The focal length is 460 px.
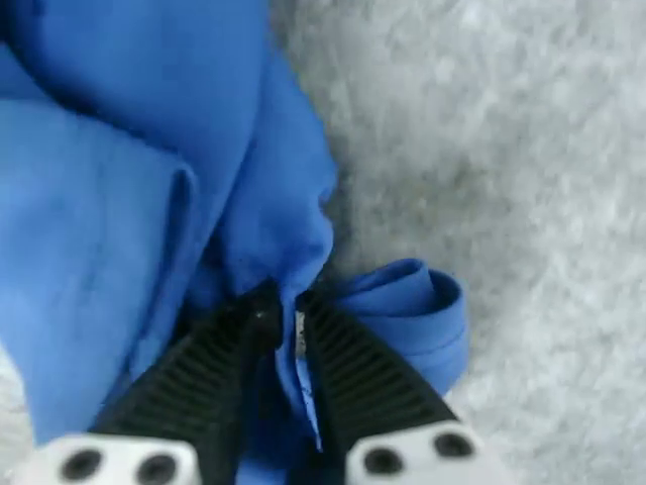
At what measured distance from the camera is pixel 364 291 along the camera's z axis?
0.129 metres

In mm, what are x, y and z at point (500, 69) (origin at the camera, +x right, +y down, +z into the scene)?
(47, -43, 119)

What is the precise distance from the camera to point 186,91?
0.350 feet

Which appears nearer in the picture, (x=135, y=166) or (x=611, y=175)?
(x=135, y=166)

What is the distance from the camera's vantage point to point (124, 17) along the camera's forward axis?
102 mm

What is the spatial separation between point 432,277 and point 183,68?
0.089 m

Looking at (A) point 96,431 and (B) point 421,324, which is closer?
(A) point 96,431

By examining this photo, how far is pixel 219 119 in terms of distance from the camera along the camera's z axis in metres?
0.109

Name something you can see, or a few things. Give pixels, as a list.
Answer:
- blue shirt (152, 152)

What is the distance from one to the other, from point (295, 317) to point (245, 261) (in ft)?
0.069

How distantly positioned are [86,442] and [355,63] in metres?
0.102

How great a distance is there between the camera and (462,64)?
0.390 ft

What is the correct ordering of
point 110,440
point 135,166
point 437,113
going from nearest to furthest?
point 110,440 < point 135,166 < point 437,113

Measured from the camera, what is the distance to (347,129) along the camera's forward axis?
130 mm

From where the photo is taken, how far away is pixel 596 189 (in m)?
0.138

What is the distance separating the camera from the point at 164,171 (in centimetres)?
10.5

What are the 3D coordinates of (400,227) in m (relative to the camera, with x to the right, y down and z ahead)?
(0.027, -0.003, 0.149)
